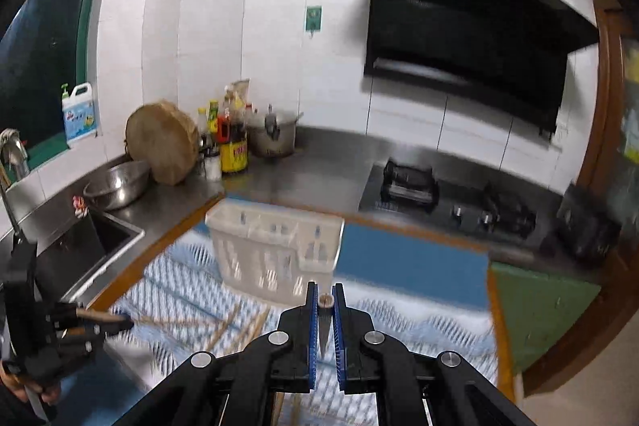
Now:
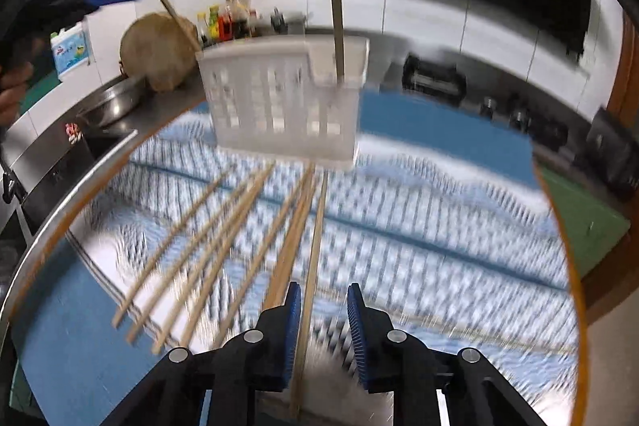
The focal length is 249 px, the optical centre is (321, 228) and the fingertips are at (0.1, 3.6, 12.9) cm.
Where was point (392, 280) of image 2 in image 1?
[349, 401]
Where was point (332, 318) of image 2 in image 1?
[310, 424]
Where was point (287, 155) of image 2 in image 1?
[278, 303]
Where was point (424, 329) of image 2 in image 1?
out of view
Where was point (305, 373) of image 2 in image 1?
out of view
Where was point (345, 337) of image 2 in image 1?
out of view
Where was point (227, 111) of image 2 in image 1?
[231, 264]
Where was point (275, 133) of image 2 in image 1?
[270, 291]
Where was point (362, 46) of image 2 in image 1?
[337, 225]
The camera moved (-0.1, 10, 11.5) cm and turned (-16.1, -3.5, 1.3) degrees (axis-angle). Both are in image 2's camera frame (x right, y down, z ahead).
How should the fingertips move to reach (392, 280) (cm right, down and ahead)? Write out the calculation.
Same point in image 1: (349, 401)
Lens distortion: too large to triangulate
Depth by eye ≈ 20.0 cm
Right of the camera ≈ 6.0 cm
Down from the camera ≈ 4.3 cm
Offset = (right, down, depth) − fingertips = (6.0, 4.3, 20.0) − (0.1, 3.6, 12.9) = (5.9, 0.7, 7.1) cm
Between the fingers? no
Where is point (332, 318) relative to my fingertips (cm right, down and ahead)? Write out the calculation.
Same point in image 1: (310, 424)
Lens distortion: too large to triangulate
Depth by eye ≈ 18.1 cm
Right of the camera ≈ 0.8 cm
Down from the camera ≈ 6.9 cm
Offset = (right, down, depth) − fingertips = (0.8, 6.9, 18.1) − (0.1, 3.6, 12.9) = (0.7, 3.3, 5.2) cm
Between the fingers? no
